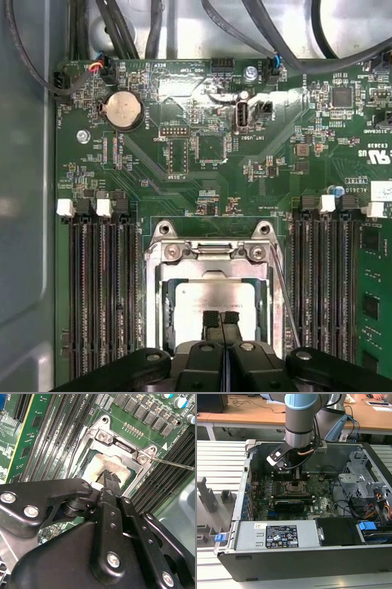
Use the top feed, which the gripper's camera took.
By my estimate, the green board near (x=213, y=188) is 18.2 centimetres from the camera.
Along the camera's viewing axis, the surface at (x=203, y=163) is 18.2 centimetres out.
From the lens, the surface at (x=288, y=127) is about 18.1 centimetres away.
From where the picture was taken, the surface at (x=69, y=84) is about 18.3 centimetres away.
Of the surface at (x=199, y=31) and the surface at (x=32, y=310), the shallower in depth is the surface at (x=32, y=310).
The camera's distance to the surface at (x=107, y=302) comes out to 18.1 centimetres.
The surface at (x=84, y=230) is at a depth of 18.1 centimetres.
